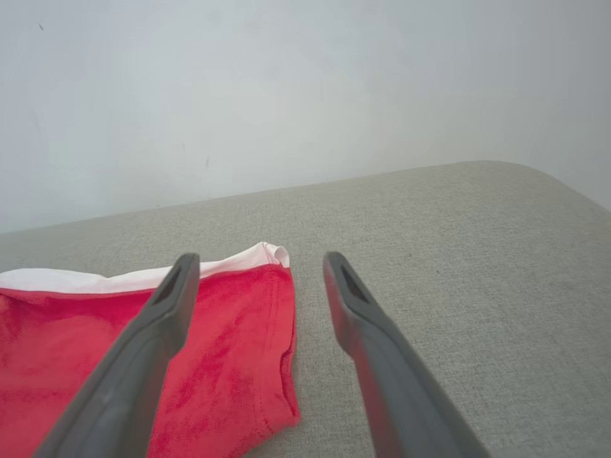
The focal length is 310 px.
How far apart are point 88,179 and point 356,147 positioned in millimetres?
480

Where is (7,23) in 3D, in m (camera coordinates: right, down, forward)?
(-0.423, -0.296, 0.382)

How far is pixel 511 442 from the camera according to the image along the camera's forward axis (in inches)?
6.34

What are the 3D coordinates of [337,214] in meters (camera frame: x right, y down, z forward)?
(0.034, -0.015, 0.331)

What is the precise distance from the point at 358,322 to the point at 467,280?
196mm

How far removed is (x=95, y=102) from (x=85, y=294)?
0.383 meters

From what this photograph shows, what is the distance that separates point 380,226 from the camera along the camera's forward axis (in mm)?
305

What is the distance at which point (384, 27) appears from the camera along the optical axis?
447 mm

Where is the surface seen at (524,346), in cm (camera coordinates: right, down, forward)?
(13.3, 7.2, 20.1)

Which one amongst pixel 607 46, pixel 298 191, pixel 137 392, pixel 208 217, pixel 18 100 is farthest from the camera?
pixel 607 46

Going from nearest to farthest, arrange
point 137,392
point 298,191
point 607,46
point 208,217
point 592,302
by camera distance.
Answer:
point 137,392
point 592,302
point 208,217
point 298,191
point 607,46

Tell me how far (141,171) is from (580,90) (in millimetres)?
737

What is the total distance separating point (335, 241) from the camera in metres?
0.290

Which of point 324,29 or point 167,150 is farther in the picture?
point 167,150

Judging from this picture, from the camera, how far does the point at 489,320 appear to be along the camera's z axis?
0.710 ft

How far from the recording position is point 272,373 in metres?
0.181

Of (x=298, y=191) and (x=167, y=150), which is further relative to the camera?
(x=167, y=150)

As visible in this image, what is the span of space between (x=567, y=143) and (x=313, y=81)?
0.458 m

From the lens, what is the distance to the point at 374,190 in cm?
37.6

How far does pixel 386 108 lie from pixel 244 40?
24.2 centimetres

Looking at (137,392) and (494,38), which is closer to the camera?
(137,392)

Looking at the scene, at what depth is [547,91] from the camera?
20.36 inches

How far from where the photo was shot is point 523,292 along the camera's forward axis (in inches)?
9.24
